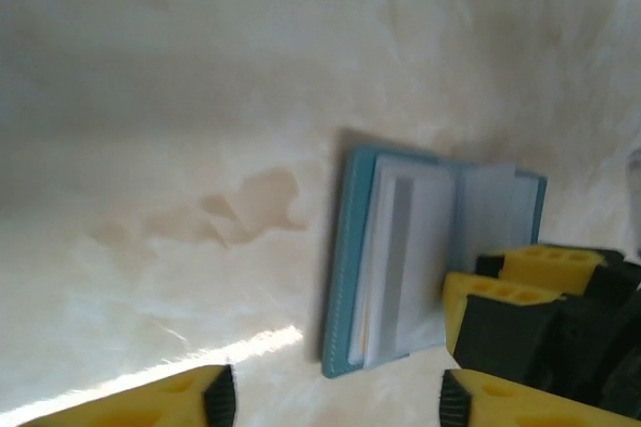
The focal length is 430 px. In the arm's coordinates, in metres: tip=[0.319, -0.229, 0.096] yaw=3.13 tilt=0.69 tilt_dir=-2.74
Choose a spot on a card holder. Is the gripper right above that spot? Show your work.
Card holder: at (428, 262)
Going straight down, the gripper lands at: (203, 289)
Offset right in the image ≈ 0.112 m
Offset up in the image ≈ -0.005 m, after correcting for the viewing angle (in raw pixels, the point is above the landing spot)
Image right, in the arm's axes = (cos(yaw), sin(yaw)) = (cos(3.13), sin(3.13)) = (-1.000, 0.012)
Image up, in the arm's axes = (-sin(yaw), cos(yaw)) = (-0.012, -1.000)
Move = offset right × image right + offset up × image up = 0.112 × (-1.000, 0.012) + (-0.005) × (-0.012, -1.000) = (-0.112, 0.006) m
Target = tip + move = (0.319, -0.229) + (-0.112, 0.006) = (0.207, -0.223) m
Distance to move = √((-0.112)² + 0.006²) = 0.112 m
Lined up (within 0.02 m)? 0.112 ≥ 0.02, so no
